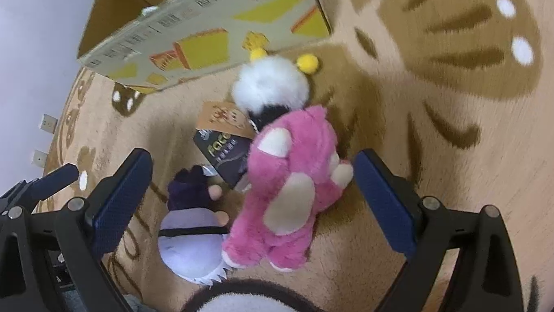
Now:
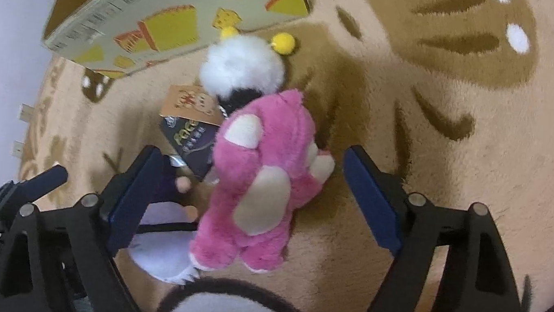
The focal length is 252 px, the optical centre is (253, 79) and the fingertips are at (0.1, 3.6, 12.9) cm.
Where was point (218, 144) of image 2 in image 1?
[253, 154]
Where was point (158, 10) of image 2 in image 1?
[193, 33]
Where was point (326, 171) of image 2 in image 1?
[346, 179]
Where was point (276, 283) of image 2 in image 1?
[299, 282]
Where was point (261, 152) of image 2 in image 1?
[290, 161]
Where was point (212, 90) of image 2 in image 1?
[244, 106]
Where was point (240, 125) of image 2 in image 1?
[273, 137]
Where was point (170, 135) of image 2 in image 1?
[203, 147]
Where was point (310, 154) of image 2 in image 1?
[332, 163]
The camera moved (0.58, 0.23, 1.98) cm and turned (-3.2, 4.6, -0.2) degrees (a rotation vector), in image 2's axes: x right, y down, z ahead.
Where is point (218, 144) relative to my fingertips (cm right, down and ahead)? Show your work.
In image 1: (253, 154)
Lens distortion: small
With the camera's turn undone = (253, 154) rotated by (3.2, -4.6, 0.2) degrees = (233, 139)
Disparity in x = 233 - 218 = 15 px
Pixels from centre = 233 - 253 = -20 px
Depth = (focal length * move right - pixels from centre * move ahead) / disparity = (252 * 0.58 - (-20) * 1.98) / 15 = (146.16 - (-39.6)) / 15 = 185.76 / 15 = 12.4 cm
Right of the camera = (x - centre x) * depth / focal length = (218 - 253) * 12.4 / 252 = -1.7 cm
Down from the camera = (y - centre y) * depth / focal length = (144 - 79) * 12.4 / 252 = 3.2 cm
From the fingertips = (right, down, depth) - fingertips = (-1.7, 3.2, 12.4) - (0.1, 3.6, 12.9) = (-1.8, -0.4, -0.5) cm
If I closed now, would that point be between the fingertips? yes
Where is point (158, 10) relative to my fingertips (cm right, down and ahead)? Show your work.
In image 1: (193, 33)
Lens distortion: too large to triangulate
Depth by eye ~ 17.2 cm
Right of the camera ~ -7.0 cm
Down from the camera ~ -5.1 cm
From the fingertips = (right, down, depth) - fingertips = (-7.0, -5.1, 17.2) - (0.1, 3.6, 12.9) = (-7.1, -8.7, 4.3) cm
If I closed now, would that point be between the fingertips? no
